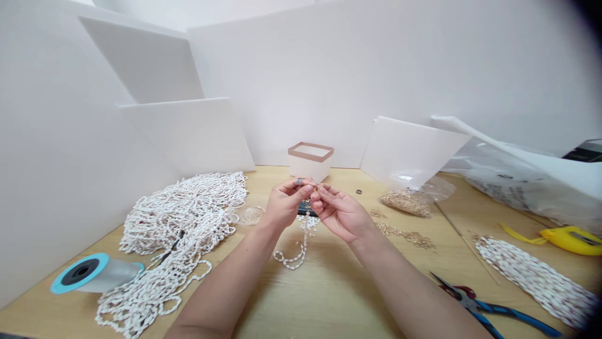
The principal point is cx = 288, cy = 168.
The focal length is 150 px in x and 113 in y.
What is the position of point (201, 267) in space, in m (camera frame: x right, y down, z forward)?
(-0.203, 0.305, 0.343)

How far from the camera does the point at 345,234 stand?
0.22 metres

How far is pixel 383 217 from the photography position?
44.0 centimetres

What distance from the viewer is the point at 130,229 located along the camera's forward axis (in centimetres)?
37.5

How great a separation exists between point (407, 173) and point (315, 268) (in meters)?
0.43

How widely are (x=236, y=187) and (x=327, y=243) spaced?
38.0 centimetres

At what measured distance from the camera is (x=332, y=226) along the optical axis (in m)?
0.24

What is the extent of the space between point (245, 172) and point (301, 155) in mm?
306

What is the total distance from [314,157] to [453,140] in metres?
0.34

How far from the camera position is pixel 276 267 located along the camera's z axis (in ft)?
1.09

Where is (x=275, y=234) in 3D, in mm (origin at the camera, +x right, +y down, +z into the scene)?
(-23, 149, 254)

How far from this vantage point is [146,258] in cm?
37.2

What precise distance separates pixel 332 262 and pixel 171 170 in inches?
26.28

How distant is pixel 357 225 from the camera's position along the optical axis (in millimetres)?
213

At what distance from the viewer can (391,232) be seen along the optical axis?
39.2 centimetres

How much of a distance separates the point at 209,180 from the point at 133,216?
0.776ft

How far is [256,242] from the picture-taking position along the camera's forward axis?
244mm

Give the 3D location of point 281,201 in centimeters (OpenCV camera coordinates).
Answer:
(-1.1, 7.2, 25.0)
